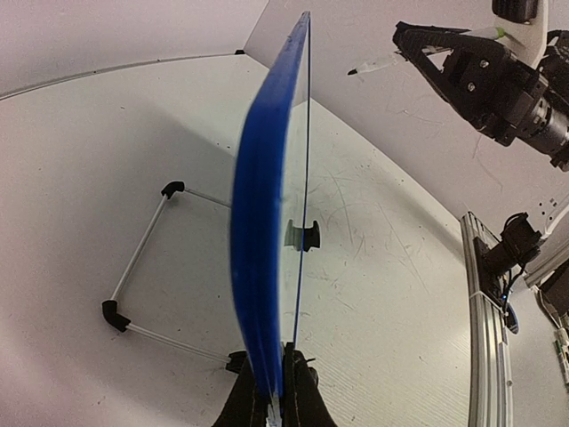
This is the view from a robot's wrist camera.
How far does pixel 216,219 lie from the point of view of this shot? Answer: Approximately 31.0 centimetres.
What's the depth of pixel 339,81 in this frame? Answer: Approximately 69.7 centimetres.
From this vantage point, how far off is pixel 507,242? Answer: Approximately 48.6 centimetres.
